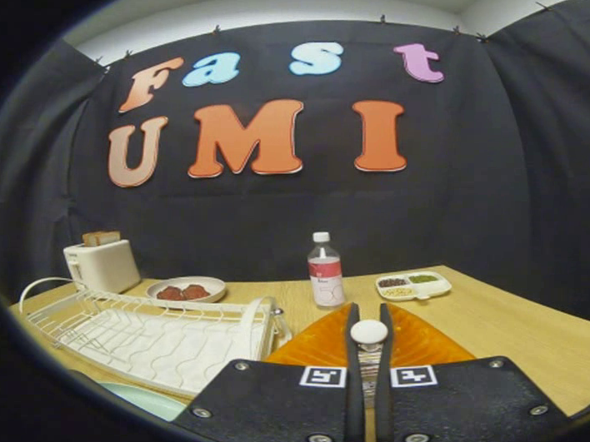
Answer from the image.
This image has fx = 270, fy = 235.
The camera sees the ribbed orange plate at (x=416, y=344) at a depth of 8.6 cm.
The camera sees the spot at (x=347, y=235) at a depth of 75.8 cm.
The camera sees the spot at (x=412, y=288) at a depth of 52.2 cm.
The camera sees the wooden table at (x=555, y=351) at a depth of 18.3 cm.
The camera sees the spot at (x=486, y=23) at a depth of 67.3 cm.
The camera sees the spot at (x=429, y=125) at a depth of 73.2 cm.
